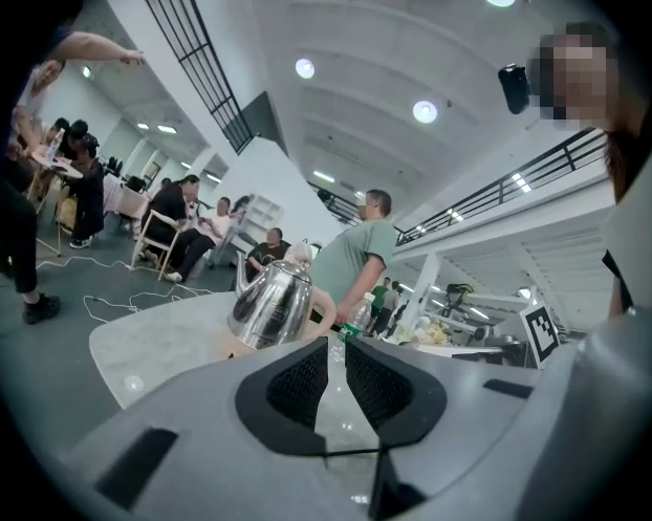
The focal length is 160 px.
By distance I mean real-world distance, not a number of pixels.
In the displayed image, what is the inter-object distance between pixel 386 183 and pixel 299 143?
12.232 feet

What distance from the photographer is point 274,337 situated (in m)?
0.274

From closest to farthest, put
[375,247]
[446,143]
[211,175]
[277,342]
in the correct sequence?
1. [277,342]
2. [375,247]
3. [446,143]
4. [211,175]

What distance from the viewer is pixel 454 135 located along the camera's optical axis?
8.207 feet

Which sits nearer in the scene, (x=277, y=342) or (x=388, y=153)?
(x=277, y=342)

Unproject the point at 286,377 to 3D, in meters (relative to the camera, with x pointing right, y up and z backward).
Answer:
(-0.020, -0.057, -0.066)

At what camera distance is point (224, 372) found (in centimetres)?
5.9

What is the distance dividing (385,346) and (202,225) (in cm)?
269.5

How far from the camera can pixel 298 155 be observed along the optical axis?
575.8 centimetres

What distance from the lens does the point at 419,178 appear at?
435.5 cm

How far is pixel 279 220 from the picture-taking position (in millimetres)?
3584

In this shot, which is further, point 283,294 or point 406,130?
point 406,130

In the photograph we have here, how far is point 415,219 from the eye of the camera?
5.353 metres

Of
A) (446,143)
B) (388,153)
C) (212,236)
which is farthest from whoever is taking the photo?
(388,153)

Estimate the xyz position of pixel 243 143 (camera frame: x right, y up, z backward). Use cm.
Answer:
(-245.5, 343.3, -376.4)

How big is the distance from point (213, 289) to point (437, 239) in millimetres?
4117

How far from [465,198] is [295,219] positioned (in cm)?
396.9

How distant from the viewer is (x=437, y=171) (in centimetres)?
372.1

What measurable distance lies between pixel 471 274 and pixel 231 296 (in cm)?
471.4

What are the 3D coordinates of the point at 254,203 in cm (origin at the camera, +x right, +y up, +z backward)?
(-173.3, 135.5, -353.7)

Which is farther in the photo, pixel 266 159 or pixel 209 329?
pixel 266 159

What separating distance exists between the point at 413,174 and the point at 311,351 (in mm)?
5861

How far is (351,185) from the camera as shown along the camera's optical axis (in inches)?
231.29
